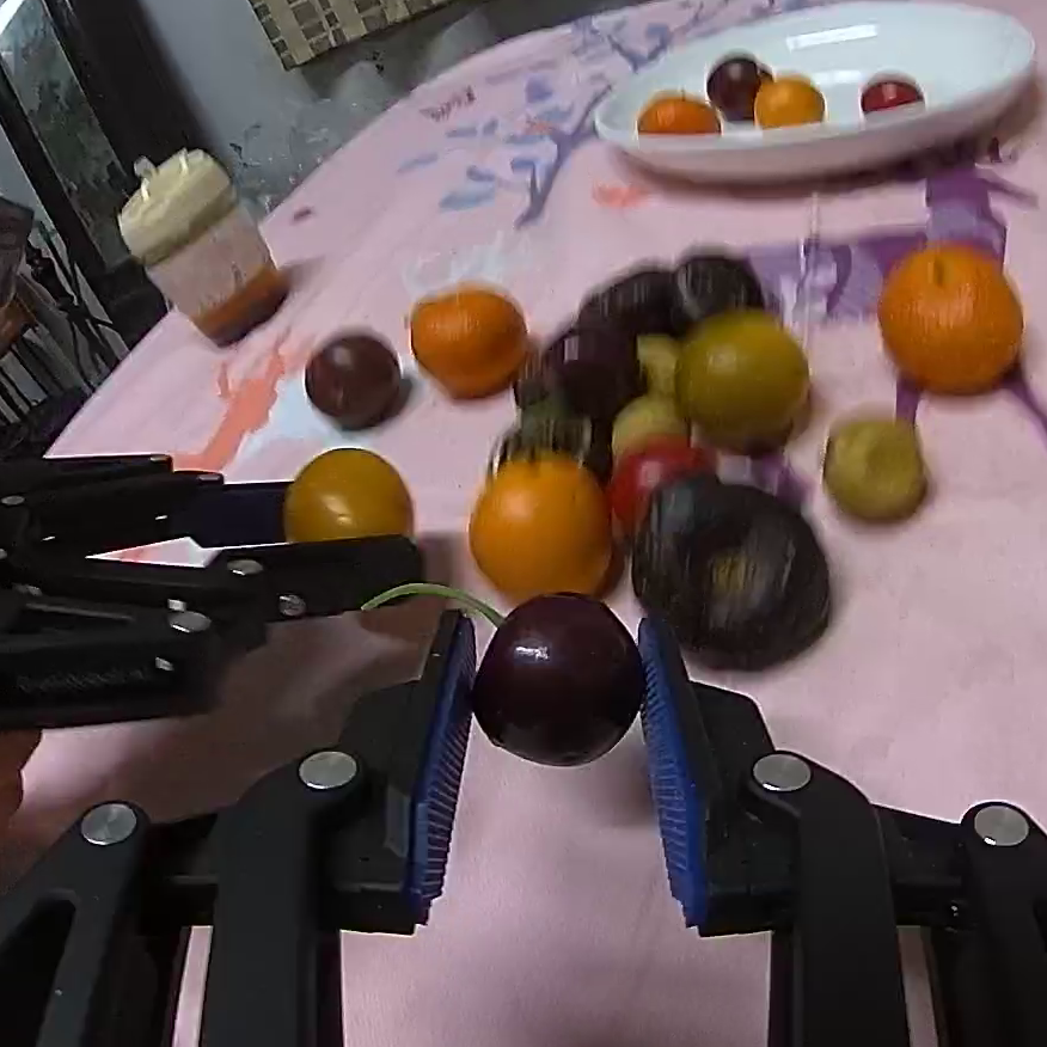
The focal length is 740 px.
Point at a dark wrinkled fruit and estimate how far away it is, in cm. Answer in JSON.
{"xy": [728, 563], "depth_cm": 15.0}
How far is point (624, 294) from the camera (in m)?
0.255
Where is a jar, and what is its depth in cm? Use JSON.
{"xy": [183, 224], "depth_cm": 40.0}
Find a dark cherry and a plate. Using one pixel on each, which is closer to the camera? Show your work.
Dark cherry: at (356, 385), depth: about 28.9 cm
Plate: at (967, 56), depth: about 33.0 cm
Compare the depths: 28.9 < 33.0
Closer: dark cherry
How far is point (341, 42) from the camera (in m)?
1.177
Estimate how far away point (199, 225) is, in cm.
40.6
